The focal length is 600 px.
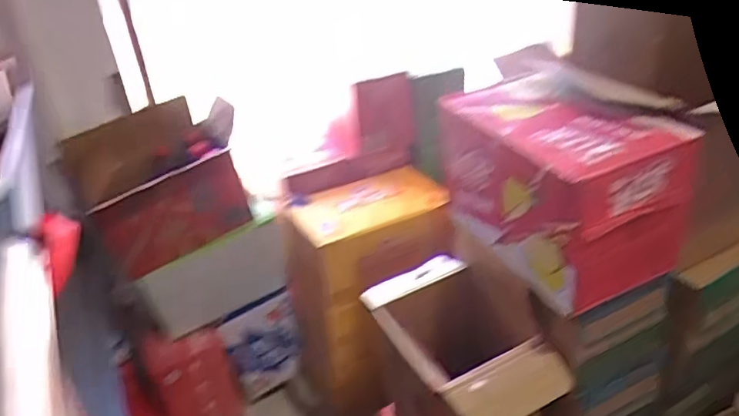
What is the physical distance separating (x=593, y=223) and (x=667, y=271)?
0.676 ft

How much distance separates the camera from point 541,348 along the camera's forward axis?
2.962 ft

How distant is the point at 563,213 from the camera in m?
0.747

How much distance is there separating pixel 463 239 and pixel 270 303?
0.804m

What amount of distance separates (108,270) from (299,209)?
1.587 feet

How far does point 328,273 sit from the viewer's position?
54.97 inches

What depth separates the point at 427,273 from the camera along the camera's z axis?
1092 mm

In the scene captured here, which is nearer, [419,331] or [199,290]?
[419,331]

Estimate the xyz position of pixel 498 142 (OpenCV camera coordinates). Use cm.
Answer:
(18.0, -9.1, 83.6)

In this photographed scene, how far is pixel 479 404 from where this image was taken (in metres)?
0.847

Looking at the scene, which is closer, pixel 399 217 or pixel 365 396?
pixel 399 217

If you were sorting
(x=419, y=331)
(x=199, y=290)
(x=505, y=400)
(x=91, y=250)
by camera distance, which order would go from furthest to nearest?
(x=199, y=290), (x=91, y=250), (x=419, y=331), (x=505, y=400)

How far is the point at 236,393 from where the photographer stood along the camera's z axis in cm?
170.5

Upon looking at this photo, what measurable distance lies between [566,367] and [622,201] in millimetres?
278

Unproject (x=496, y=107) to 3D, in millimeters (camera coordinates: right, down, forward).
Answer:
(184, -145, 869)

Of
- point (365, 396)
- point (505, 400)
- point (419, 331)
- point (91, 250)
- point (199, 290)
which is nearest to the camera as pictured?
point (505, 400)

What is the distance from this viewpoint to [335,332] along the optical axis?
1469 mm

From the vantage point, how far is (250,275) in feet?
5.142

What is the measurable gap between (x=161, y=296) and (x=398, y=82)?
2.591 feet

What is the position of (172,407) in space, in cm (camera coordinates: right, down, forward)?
(-52.8, 53.7, 161.2)

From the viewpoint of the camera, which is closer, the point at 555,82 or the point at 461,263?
the point at 555,82

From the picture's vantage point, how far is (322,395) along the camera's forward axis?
178.4 centimetres

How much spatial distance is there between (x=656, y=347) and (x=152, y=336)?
1143mm
